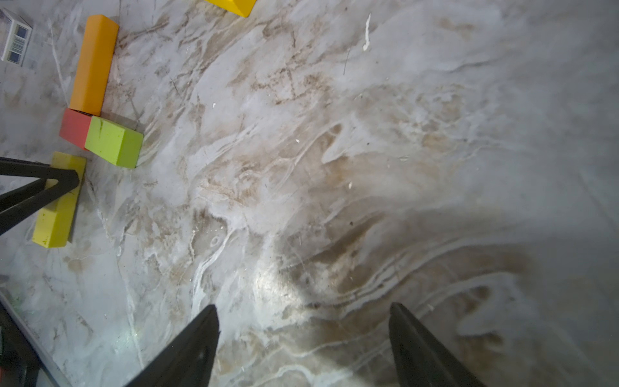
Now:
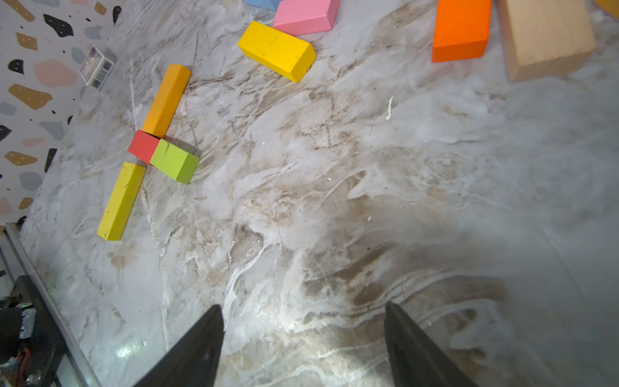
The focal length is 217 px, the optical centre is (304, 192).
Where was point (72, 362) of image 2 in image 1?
[49, 375]
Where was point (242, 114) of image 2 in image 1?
[185, 71]
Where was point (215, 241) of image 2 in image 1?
[173, 232]
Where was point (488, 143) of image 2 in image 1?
[503, 63]
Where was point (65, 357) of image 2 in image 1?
[41, 371]
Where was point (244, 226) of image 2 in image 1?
[203, 212]
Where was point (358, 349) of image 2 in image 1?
[347, 344]
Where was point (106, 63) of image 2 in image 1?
[20, 28]
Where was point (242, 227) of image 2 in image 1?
[201, 213]
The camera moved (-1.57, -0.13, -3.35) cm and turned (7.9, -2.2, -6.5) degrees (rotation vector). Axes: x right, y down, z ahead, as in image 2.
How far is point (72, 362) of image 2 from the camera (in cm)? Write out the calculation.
Same point in image 1: (49, 375)
Lens distortion: small, but non-square pixels can throw off triangulation
Depth ≈ 24.7 cm
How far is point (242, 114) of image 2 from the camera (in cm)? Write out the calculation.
Same point in image 1: (185, 71)
Lens distortion: small, but non-square pixels can throw off triangulation
Depth ≈ 22.3 cm
